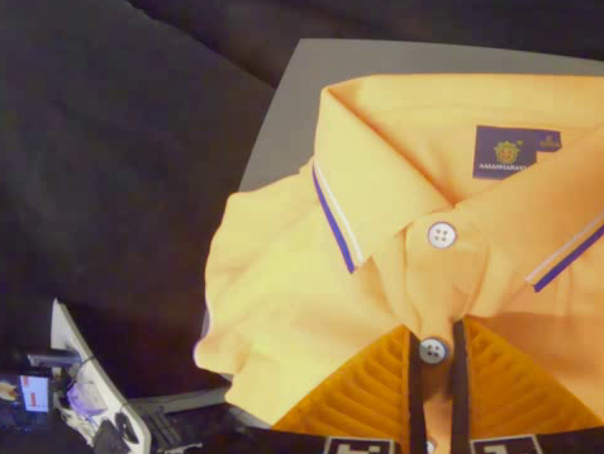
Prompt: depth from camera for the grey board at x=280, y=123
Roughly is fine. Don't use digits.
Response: Three hundred eleven millimetres

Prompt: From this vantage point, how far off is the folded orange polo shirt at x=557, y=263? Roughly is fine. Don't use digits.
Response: One hundred eighteen millimetres

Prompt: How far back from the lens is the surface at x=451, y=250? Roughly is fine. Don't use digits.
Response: One hundred thirty-one millimetres

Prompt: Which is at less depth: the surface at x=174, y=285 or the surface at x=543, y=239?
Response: The surface at x=543, y=239

